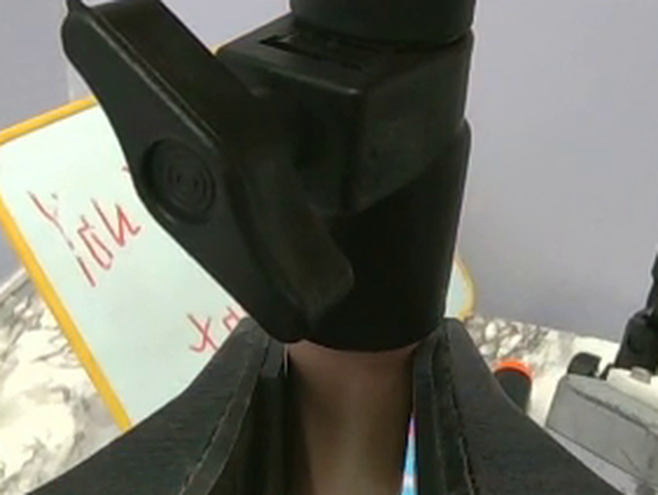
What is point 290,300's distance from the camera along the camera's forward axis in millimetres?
89

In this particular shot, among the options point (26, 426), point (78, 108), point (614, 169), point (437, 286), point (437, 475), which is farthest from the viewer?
point (614, 169)

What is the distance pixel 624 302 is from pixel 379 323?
72.3cm

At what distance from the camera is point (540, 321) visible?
828mm

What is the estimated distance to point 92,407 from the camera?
27.04 inches

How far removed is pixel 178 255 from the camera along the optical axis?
0.572 m

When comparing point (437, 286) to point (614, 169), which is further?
point (614, 169)

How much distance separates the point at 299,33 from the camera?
0.099 metres

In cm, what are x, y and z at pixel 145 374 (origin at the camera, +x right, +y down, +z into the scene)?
(-10.4, 7.3, 53.6)

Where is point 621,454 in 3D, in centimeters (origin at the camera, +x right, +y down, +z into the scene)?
(7.0, 4.9, 21.4)

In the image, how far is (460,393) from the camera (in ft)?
0.343

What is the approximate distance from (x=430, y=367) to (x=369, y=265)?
0.052ft

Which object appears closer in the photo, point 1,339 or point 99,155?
point 99,155

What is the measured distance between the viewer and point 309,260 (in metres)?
0.091

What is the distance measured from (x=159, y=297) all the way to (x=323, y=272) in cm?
47.4

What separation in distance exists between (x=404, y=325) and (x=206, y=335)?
0.464m

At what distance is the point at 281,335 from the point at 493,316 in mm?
762

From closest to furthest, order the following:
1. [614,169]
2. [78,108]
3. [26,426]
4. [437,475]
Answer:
[437,475] < [78,108] < [26,426] < [614,169]

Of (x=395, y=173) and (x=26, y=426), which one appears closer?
(x=395, y=173)

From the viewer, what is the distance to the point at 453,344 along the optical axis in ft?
0.407

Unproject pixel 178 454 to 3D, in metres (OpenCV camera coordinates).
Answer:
(-0.014, 0.020, 0.089)

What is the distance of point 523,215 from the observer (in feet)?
2.567

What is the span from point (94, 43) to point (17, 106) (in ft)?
2.478
